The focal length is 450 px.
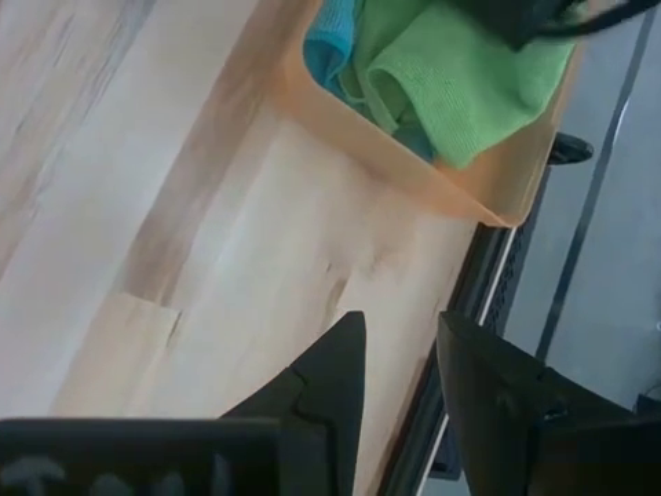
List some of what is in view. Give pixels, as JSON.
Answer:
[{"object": "bin", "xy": [468, 186]}]

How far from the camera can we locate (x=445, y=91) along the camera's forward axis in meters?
0.265

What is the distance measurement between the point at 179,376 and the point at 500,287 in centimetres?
25.0

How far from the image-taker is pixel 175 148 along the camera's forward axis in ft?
0.816

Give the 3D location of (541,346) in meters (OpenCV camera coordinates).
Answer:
(0.855, 0.398, 1.739)

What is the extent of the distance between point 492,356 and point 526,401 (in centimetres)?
1.6

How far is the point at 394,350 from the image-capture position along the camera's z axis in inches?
12.95

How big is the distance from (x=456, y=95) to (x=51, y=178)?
22.4cm

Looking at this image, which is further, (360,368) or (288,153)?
(288,153)

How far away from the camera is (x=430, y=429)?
333mm

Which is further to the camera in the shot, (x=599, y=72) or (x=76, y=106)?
(x=599, y=72)

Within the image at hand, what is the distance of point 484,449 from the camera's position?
0.074m

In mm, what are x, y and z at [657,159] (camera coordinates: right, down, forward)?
(1632, -443, 2102)

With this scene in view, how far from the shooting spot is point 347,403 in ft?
0.229

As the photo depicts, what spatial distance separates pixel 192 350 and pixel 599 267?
208.8 centimetres

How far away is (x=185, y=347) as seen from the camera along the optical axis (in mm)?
258

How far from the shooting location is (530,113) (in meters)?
0.286

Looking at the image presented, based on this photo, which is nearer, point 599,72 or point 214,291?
point 214,291
